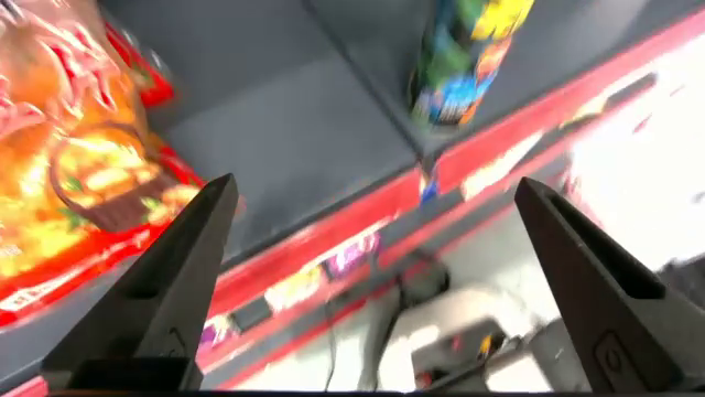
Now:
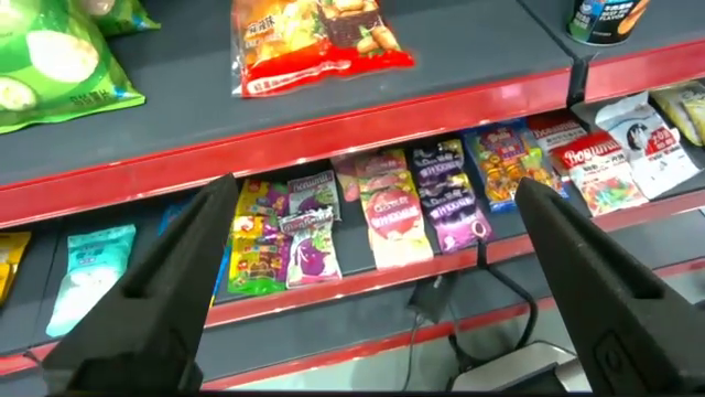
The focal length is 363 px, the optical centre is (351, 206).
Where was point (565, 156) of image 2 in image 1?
hidden
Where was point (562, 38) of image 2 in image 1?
[404, 120]
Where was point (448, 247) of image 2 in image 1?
[341, 268]
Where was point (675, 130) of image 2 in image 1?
hidden
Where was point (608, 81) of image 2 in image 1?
[459, 166]
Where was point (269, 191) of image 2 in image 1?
hidden
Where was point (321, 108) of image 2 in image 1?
hidden
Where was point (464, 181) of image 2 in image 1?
hidden
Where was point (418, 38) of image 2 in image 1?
[235, 151]
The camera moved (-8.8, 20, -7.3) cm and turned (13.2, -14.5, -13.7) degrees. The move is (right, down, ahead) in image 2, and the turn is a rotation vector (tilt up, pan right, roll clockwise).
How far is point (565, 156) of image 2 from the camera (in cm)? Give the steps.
In image 1: hidden, so can't triangulate
Estimated depth: about 75.8 cm
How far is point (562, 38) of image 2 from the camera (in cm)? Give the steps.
In image 1: (404, 120)
Lens distortion: small
Without the rotation = (404, 120) rotated by (-13.2, 14.5, 13.7) degrees = (511, 229)
Disparity in y = 229 - 38 = 191 px
Pixels from centre = 229 - 206 = 23 px
Depth = (focal length * move down - pixels from centre * move ahead) / disparity = (363 * 20 - 23 * (-7.3)) / 191 = (7260 - (-167.9)) / 191 = 7427.9 / 191 = 38.9 cm
